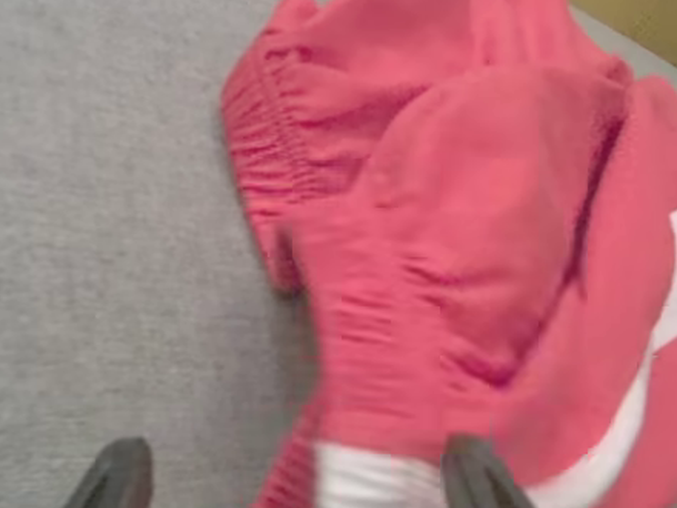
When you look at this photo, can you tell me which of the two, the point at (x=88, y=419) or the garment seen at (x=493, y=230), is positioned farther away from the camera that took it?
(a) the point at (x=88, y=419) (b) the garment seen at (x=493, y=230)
b

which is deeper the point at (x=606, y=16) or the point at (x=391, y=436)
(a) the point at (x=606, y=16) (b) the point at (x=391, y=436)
a

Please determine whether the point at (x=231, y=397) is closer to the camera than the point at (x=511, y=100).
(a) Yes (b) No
a

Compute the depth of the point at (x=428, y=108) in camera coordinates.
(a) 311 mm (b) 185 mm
b

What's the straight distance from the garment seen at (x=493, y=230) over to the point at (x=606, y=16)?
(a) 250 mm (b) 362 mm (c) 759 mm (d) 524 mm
c

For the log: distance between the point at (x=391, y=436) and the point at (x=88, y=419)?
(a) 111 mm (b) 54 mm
b

